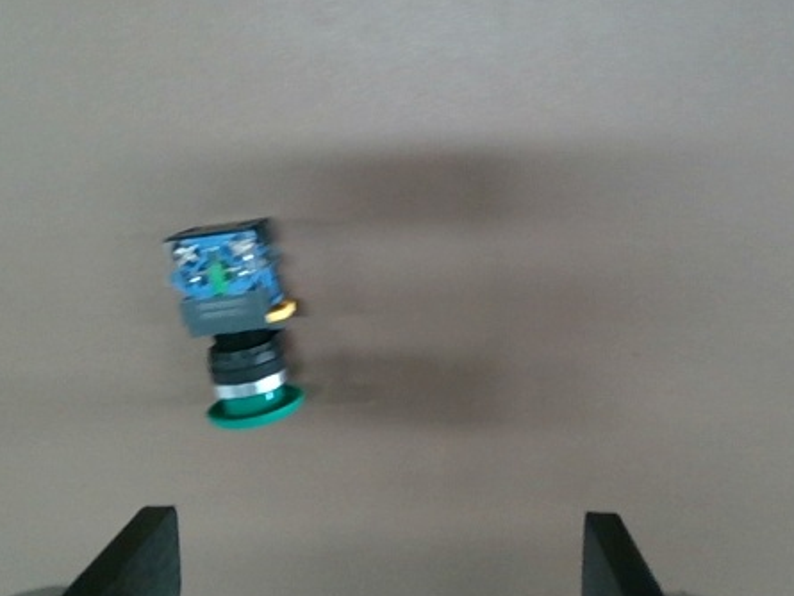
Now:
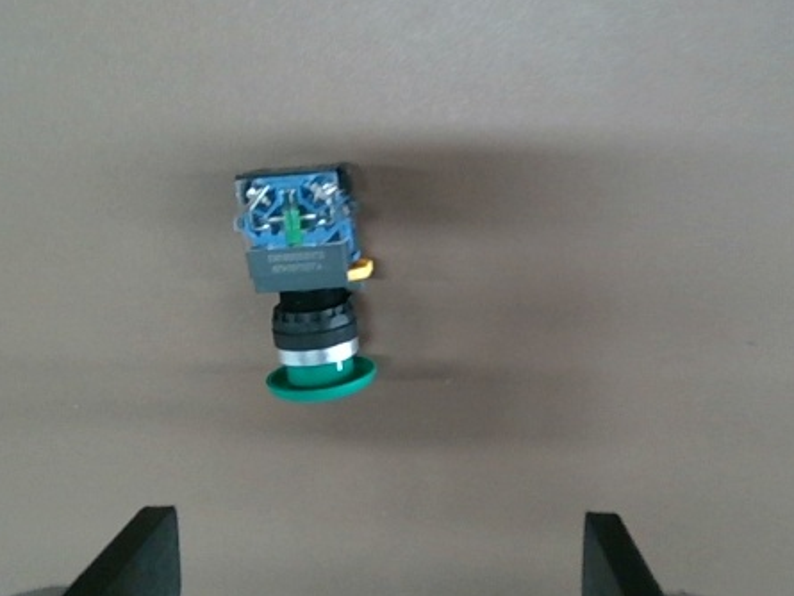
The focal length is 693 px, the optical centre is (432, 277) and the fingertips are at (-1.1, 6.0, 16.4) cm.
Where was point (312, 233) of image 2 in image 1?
[235, 283]
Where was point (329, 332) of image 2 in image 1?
[256, 367]
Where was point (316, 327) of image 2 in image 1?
[245, 363]
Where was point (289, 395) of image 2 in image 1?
[228, 424]
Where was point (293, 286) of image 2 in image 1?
[222, 329]
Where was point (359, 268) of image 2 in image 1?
[279, 310]
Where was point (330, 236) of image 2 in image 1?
[251, 285]
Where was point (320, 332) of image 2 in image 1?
[249, 368]
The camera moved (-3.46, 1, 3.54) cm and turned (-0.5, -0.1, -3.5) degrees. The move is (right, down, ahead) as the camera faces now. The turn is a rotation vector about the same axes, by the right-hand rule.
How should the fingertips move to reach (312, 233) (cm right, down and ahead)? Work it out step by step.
Same point in image 1: (235, 283)
Lens distortion: small
Without the rotation = (235, 283) rotated by (0.5, 0.1, 3.5) degrees = (236, 265)
Disparity in x = 236 - 312 = -76 px
Pixels from centre = 236 - 432 = -196 px
Depth = (focal length * move right - pixels from centre * move ahead) / disparity = (693 * (-3.46) - (-196) * 3.54) / (-76) = (-2397.78 - (-693.84)) / (-76) = -1703.94 / (-76) = 22.4 cm
Right of the camera = (x - centre x) * depth / focal length = (312 - 432) * 22.4 / 693 = -3.9 cm
Down from the camera = (y - centre y) * depth / focal length = (233 - 277) * 22.4 / 693 = -1.4 cm
Offset = (right, down, depth) - fingertips = (-3.9, -1.4, 22.4) - (-1.1, 6.0, 16.4) = (-2.8, -7.4, 6.0) cm
If I closed now, would that point be between the fingertips? no
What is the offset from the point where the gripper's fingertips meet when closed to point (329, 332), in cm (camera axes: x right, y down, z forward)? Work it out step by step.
Same point in image 1: (256, 367)
Lens distortion: small
Without the rotation = (256, 367) rotated by (0.5, 0.1, 3.5) degrees = (252, 350)
Disparity in x = 252 - 329 = -77 px
Pixels from centre = 252 - 432 = -180 px
Depth = (focal length * move right - pixels from centre * move ahead) / disparity = (693 * (-3.46) - (-180) * 3.54) / (-77) = (-2397.78 - (-637.2)) / (-77) = -1760.58 / (-77) = 22.9 cm
Right of the camera = (x - centre x) * depth / focal length = (329 - 432) * 22.9 / 693 = -3.4 cm
Down from the camera = (y - centre y) * depth / focal length = (332 - 277) * 22.9 / 693 = 1.8 cm
Offset = (right, down, depth) - fingertips = (-3.4, 1.8, 22.9) - (-1.1, 6.0, 16.4) = (-2.3, -4.2, 6.5) cm
If I closed now, would that point be between the fingertips? no
